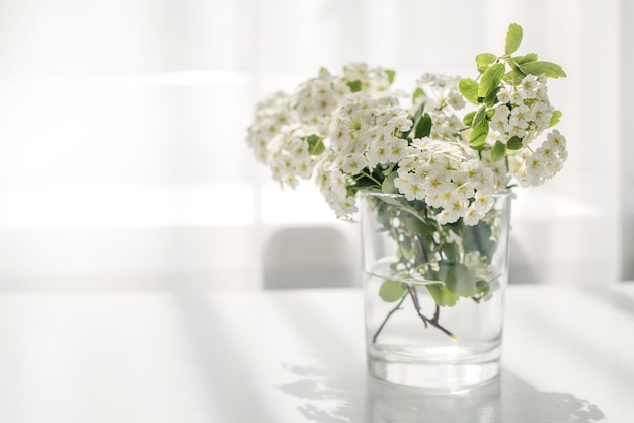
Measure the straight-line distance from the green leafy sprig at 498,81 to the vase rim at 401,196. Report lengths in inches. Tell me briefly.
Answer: It's about 3.1 in.
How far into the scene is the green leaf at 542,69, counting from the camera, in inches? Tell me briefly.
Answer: The depth is 29.2 in.
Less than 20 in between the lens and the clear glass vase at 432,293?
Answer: No
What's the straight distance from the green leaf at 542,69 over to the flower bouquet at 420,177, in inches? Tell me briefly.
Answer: About 3.4 in, straight-line.
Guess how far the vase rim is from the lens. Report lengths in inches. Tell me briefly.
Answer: It's 30.0 in away.
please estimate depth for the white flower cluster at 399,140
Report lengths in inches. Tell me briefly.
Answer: 28.9 in.
